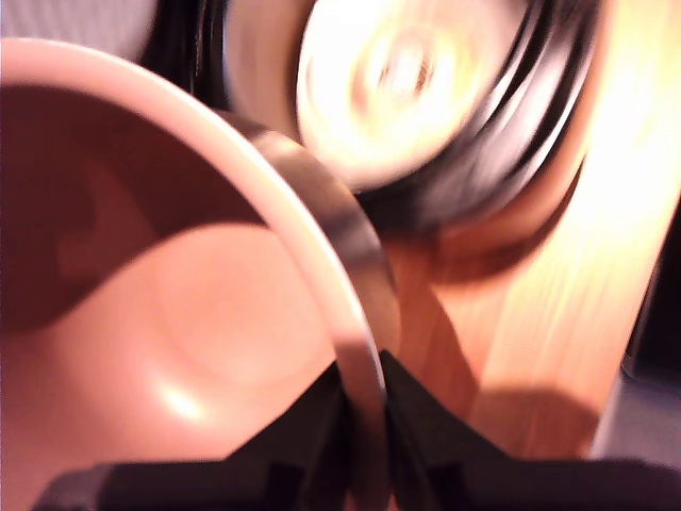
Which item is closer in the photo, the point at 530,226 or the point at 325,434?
the point at 325,434

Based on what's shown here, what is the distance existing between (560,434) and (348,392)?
0.314 m

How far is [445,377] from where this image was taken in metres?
0.390

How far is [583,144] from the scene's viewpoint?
1.139ft

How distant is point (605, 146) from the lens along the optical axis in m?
0.341

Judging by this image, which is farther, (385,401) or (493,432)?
(493,432)

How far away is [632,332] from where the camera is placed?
344 millimetres

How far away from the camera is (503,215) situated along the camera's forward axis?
1.221 ft

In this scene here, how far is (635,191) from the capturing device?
1.100 feet

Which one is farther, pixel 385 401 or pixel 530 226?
pixel 530 226

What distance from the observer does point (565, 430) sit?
0.356 metres

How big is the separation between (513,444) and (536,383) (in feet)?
0.166

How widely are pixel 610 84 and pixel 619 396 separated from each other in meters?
0.222

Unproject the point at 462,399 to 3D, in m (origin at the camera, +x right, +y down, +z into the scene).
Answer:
(0.094, 0.117, 0.385)

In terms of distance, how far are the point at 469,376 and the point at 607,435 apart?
0.337ft

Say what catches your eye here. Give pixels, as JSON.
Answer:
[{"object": "blurred cooker", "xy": [426, 96]}]

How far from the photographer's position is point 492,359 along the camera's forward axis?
14.83 inches

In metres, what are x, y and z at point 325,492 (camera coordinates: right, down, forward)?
(-0.004, 0.044, 0.090)
